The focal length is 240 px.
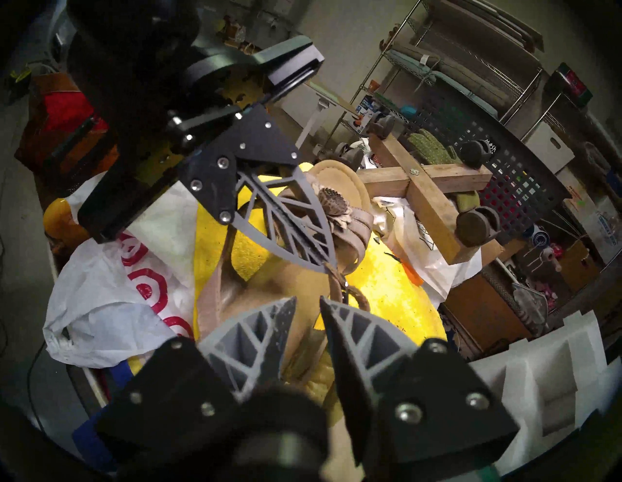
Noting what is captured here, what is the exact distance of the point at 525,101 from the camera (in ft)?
4.993

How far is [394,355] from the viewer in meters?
0.071

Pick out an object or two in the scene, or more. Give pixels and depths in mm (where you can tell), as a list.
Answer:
- yellow cloth (386, 296): 274 mm
- small buckle (345, 287)

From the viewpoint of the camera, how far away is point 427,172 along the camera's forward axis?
39.2 cm

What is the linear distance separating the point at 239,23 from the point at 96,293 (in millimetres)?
3789

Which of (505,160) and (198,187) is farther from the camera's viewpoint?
(505,160)

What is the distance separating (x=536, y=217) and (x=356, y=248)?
632 millimetres

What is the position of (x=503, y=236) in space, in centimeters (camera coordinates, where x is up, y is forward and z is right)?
(-0.5, 58.4, 53.7)

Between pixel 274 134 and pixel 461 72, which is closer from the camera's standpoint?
pixel 274 134

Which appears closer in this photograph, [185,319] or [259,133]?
[259,133]

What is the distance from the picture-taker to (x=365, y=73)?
2.520 meters

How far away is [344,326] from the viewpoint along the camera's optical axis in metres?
0.088

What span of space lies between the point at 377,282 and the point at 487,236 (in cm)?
13.8

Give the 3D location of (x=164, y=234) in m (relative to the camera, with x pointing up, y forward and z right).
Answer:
(0.000, 0.196, -0.125)

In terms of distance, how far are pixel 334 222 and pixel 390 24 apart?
124.09 inches

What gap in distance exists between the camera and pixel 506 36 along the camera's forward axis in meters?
1.232

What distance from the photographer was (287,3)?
250.8 centimetres

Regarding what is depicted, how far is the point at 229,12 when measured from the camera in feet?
8.004
